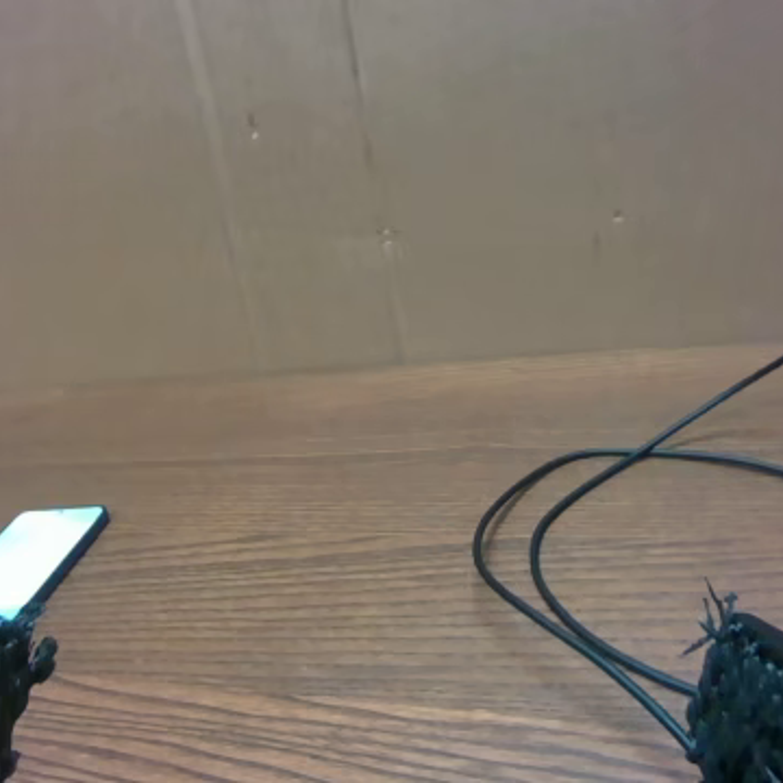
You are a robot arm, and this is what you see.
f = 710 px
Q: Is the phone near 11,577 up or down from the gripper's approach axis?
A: In the gripper's frame, pointing straight at the phone near 11,577 requires the gripper to move down.
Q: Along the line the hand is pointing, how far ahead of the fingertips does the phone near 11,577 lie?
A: Along where the gripper points, the separation between its tips and the phone near 11,577 is 28.0 cm.
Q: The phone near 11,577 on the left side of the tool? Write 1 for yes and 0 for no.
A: 1
